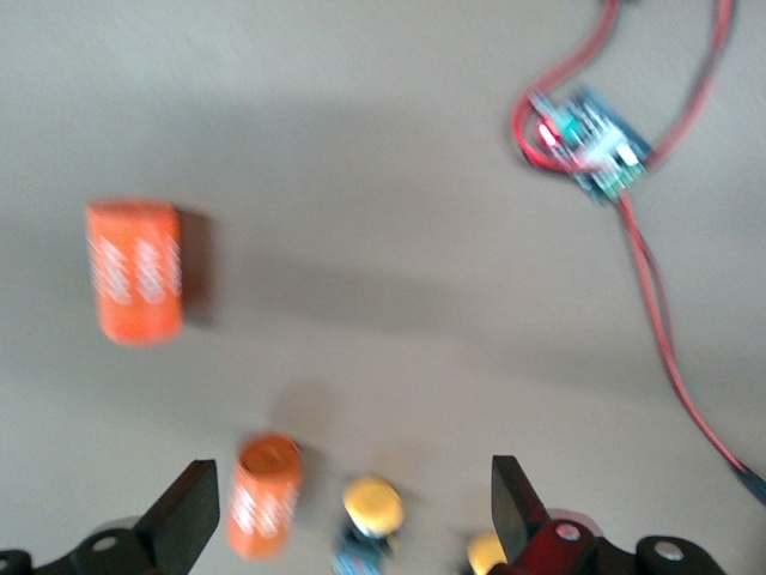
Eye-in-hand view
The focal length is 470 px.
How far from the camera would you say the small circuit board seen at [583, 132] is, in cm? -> approximately 22.5 centimeters
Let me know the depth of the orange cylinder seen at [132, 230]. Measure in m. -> approximately 0.261 meters
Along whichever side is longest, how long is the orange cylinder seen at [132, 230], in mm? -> approximately 90 millimeters
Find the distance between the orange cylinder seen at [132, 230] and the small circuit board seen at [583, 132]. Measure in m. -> approximately 0.246 meters
